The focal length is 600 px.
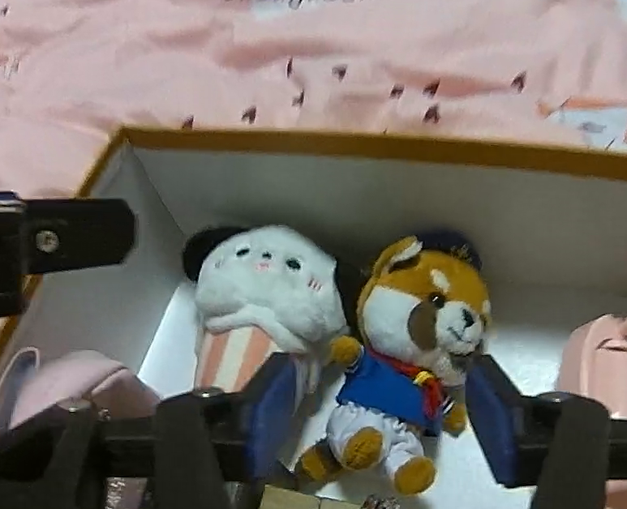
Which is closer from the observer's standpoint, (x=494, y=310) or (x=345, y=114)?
(x=494, y=310)

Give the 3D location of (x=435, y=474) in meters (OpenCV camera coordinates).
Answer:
(0.053, 0.099, 0.256)

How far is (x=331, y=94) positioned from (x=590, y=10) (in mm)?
281

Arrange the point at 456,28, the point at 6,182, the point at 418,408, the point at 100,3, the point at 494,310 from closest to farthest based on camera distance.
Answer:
the point at 418,408 → the point at 494,310 → the point at 6,182 → the point at 456,28 → the point at 100,3

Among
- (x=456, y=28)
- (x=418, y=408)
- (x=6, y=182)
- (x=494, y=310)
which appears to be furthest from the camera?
(x=456, y=28)

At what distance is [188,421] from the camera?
0.092 metres

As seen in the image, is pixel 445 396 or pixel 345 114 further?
pixel 345 114

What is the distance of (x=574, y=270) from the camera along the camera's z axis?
11.93 inches

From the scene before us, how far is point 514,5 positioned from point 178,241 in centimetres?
35.4

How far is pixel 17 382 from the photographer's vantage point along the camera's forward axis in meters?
0.255

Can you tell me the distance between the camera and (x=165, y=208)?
14.80 inches

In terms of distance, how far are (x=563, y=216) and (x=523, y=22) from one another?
0.281 metres

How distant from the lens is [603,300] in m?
0.305

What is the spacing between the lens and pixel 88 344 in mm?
319

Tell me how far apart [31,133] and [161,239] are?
0.135 metres

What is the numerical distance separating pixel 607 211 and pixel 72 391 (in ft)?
0.812

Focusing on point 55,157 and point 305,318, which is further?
point 55,157

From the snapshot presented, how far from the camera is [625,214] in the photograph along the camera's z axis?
0.257 meters

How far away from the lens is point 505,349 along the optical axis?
1.011ft

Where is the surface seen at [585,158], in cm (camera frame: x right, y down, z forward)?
(11.5, -4.0, 23.9)

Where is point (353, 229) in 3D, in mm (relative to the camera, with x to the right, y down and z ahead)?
(22, -14, 333)

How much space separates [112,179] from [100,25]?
12.22 inches

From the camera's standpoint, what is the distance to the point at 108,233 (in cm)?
14.7
